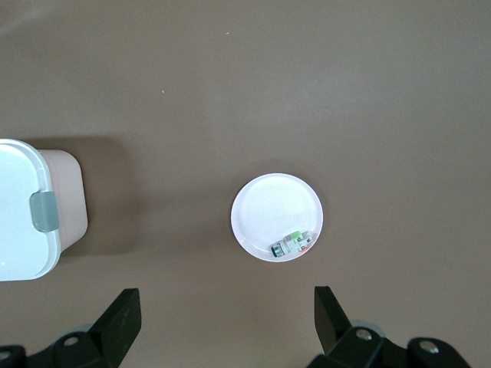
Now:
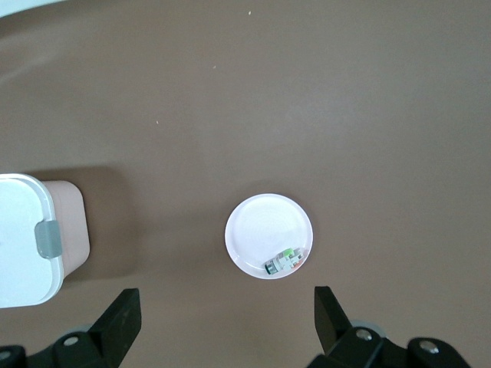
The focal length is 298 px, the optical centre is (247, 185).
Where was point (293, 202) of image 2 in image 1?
[304, 183]
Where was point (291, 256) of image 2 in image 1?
[299, 239]
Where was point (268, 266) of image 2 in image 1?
[274, 248]
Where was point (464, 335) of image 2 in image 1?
[469, 325]
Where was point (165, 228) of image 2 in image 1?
[168, 204]
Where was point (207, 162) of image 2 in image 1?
[215, 136]
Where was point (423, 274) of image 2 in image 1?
[433, 263]
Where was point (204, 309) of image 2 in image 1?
[206, 290]
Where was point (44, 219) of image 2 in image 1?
[40, 190]
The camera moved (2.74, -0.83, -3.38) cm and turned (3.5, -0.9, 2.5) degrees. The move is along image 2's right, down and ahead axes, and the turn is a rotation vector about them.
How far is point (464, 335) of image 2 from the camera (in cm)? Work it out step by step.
Same point in image 1: (469, 325)
Lens distortion: small
Corrected for the turn = (469, 325) rotated by (-3.5, 0.9, -2.5) degrees = (490, 339)
Disparity in x = 490 - 464 = 26 px
Pixels from centre = 490 - 247 = 243 px
Depth = (focal length * move right - pixels from centre * move ahead) / disparity = (298 * 2.74 - 243 * (-3.38)) / 26 = (816.52 - (-821.34)) / 26 = 1637.86 / 26 = 63.0 cm
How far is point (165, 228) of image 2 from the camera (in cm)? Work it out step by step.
Same point in image 1: (168, 204)
Lens distortion: small
Corrected for the turn = (168, 204) rotated by (-3.5, 0.9, -2.5) degrees = (174, 226)
Disparity in x = 174 - 165 = 9 px, too small to triangulate
Estimated depth ~ 65.6 cm
